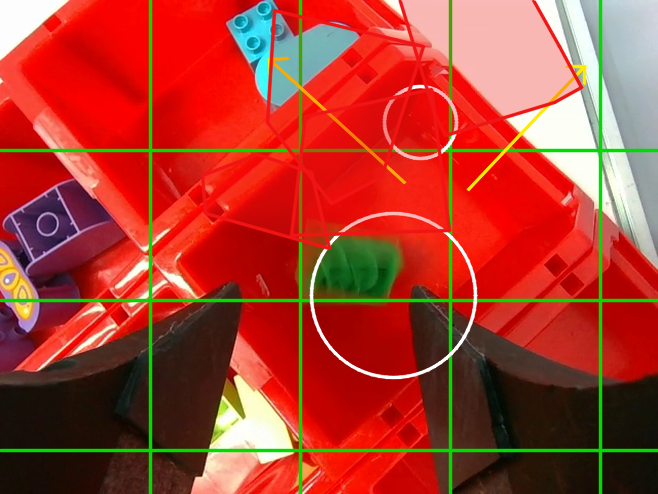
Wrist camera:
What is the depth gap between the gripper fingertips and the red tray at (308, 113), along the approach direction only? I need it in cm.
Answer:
7.1
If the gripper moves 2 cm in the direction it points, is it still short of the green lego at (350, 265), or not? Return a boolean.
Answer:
true
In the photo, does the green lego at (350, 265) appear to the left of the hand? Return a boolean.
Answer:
false
